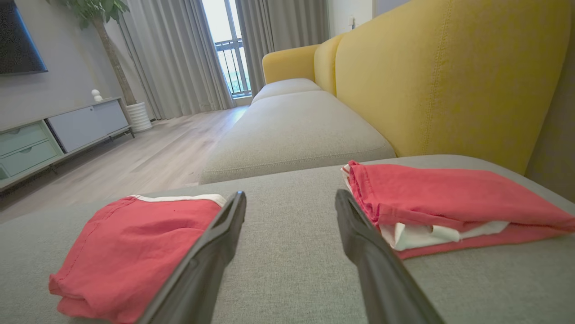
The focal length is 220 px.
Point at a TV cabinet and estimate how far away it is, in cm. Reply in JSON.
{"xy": [67, 130], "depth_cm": 189.9}
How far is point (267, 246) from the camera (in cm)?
24.9
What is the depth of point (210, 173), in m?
0.61
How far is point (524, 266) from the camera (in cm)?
19.1
